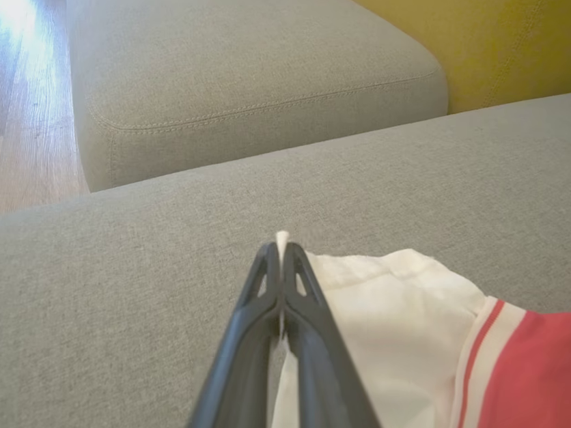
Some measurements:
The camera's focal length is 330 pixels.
Question: how far apart the point at (197, 259) and the point at (143, 81)
I need it in mm.
Answer: 302 mm

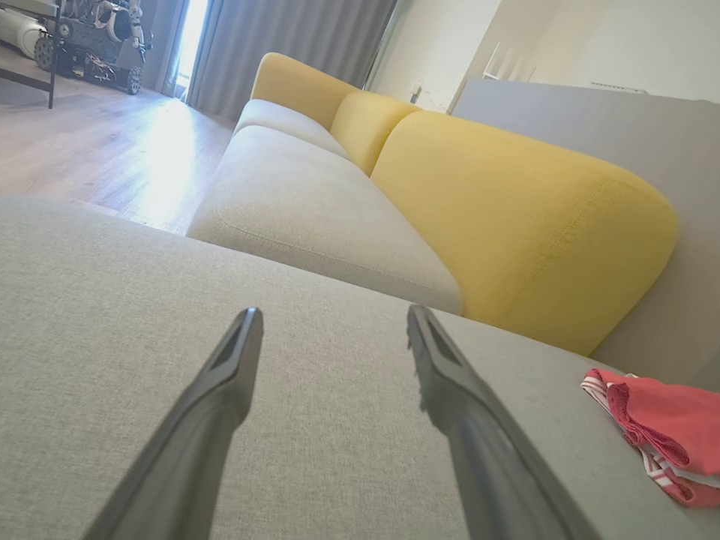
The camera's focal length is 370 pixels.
Question: how far apart the point at (355, 94) and the point at (13, 34)
I need it in mm.
Answer: 2405 mm

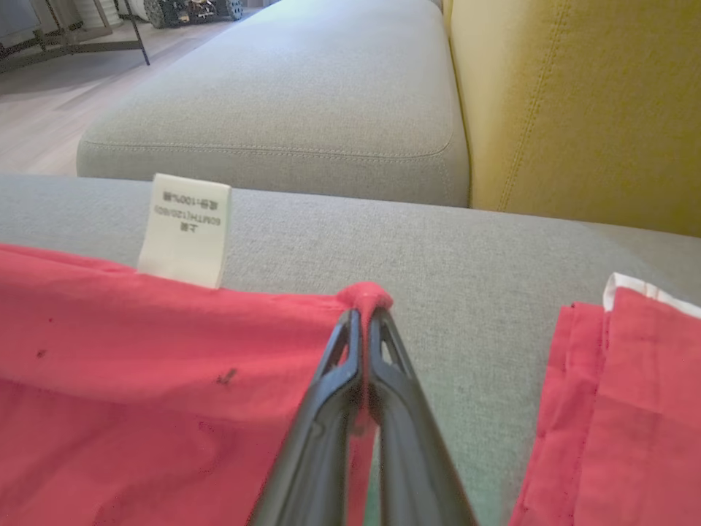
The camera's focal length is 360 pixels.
Question: how far apart the point at (96, 301) and the point at (112, 413)
I need it in mm.
Answer: 51 mm

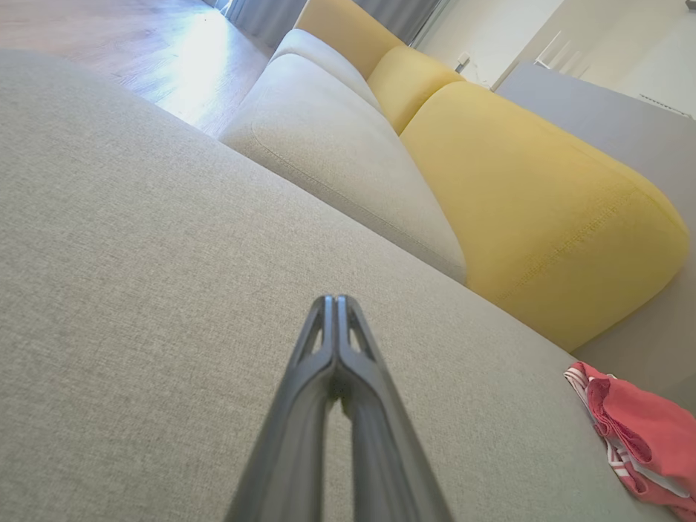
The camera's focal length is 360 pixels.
Question: how far apart the point at (200, 160) and the point at (35, 124)
I need it in mm.
Answer: 130 mm

